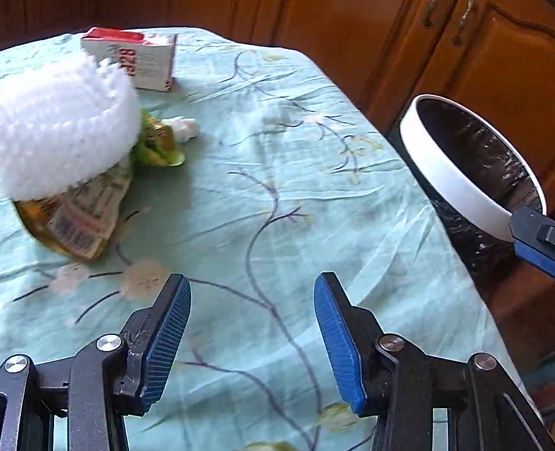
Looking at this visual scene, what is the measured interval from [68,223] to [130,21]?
1.324 meters

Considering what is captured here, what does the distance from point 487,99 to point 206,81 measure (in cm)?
61.1

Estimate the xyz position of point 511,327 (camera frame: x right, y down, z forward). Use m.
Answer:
(0.623, 0.282, 0.684)

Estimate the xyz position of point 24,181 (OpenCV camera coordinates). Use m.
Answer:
(-0.113, -0.018, 0.116)

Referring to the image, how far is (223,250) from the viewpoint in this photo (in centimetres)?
19.0

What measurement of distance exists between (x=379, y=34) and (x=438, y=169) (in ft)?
1.740

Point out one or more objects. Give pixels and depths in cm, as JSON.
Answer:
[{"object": "crumpled wrapper", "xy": [80, 221], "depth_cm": 15.8}]

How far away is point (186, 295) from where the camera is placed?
118mm

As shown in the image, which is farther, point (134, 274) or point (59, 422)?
point (134, 274)

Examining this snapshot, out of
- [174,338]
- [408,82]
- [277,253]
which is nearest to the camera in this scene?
[174,338]

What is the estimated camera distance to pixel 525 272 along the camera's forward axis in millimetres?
709

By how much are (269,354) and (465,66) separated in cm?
69.9

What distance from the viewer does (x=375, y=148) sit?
11.16 inches

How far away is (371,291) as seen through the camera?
0.643ft

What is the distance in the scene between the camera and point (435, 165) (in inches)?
10.68

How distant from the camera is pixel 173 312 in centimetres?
9.9

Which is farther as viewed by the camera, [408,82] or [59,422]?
[408,82]

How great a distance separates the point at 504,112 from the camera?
561mm
